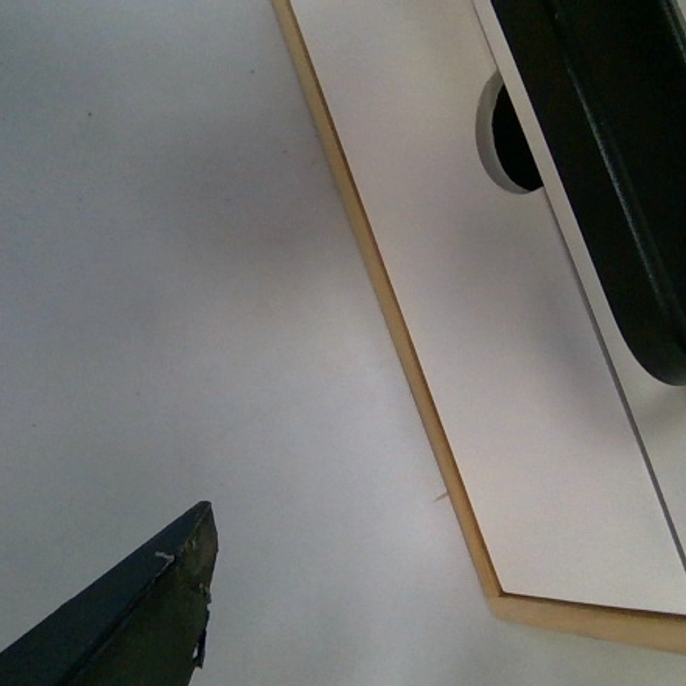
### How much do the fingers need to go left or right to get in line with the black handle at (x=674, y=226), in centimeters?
Approximately 5.3 centimeters right.

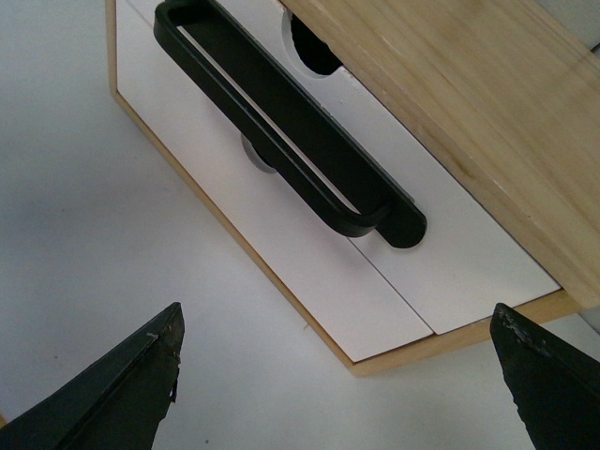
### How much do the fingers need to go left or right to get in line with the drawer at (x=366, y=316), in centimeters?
Approximately 3.7 centimeters right.

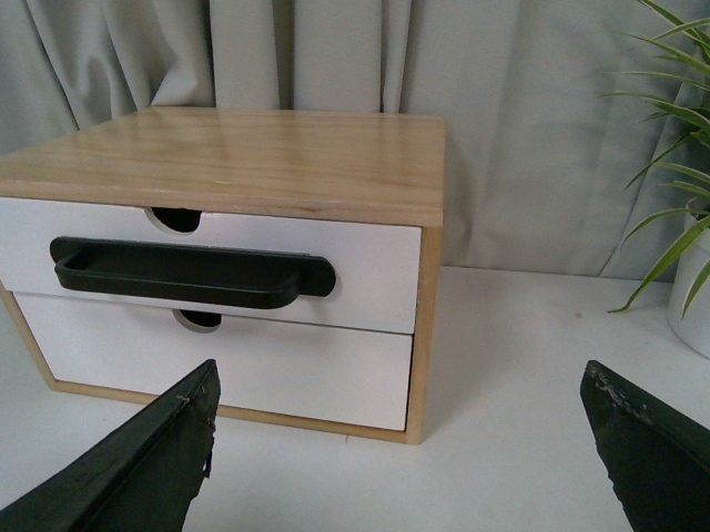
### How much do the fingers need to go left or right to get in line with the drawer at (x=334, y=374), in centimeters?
Approximately 2.4 centimeters left.

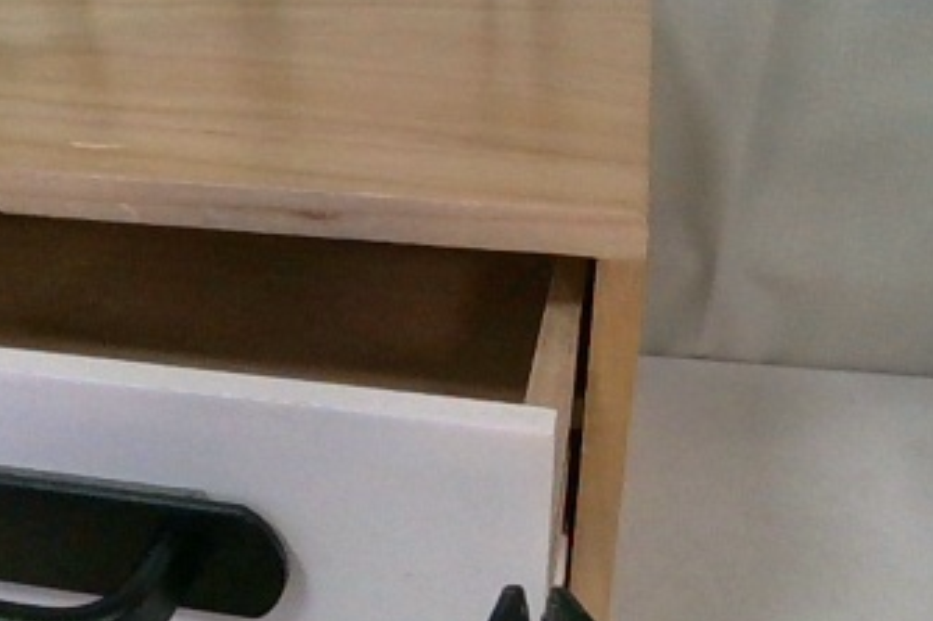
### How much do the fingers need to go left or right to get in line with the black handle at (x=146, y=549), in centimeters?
Approximately 6.2 centimeters left.

